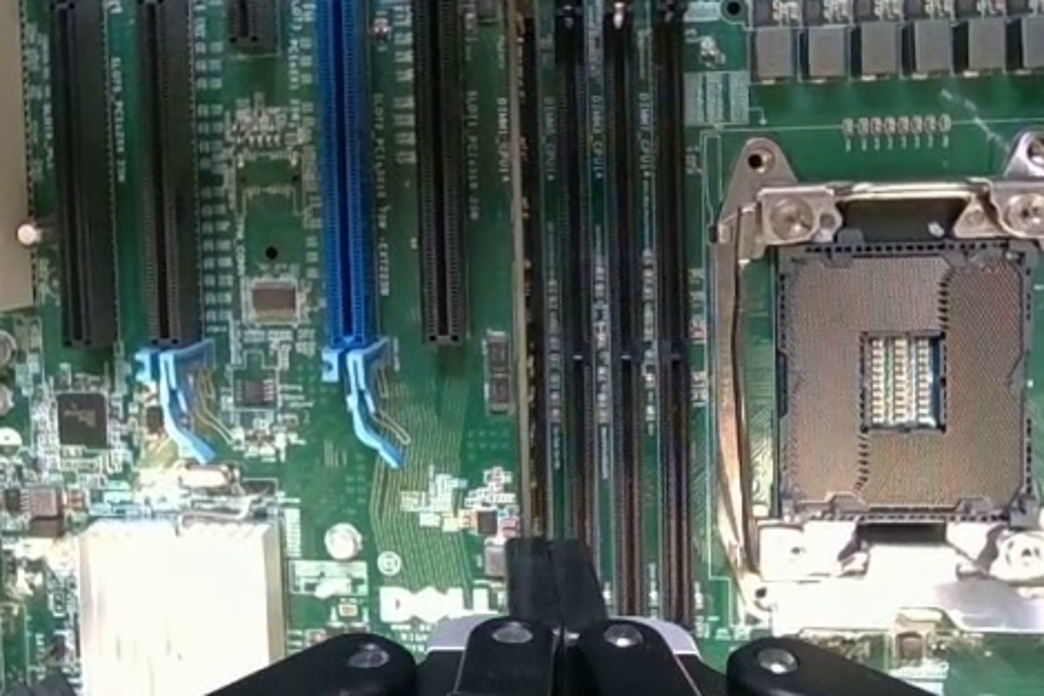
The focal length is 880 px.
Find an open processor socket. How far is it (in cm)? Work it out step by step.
Position in the image: (907, 372)
Edge pixels: (898, 183), (912, 618)
Apparent span = √((912 - 898)² + (618 - 183)²) = 435 px
Physical span ≈ 8.9 cm
Distance = focal length × physical span / apparent span = 880 × 8.9 / 435 = 18.0 cm
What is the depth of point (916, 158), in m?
0.182
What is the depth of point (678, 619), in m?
0.188
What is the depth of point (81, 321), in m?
0.194
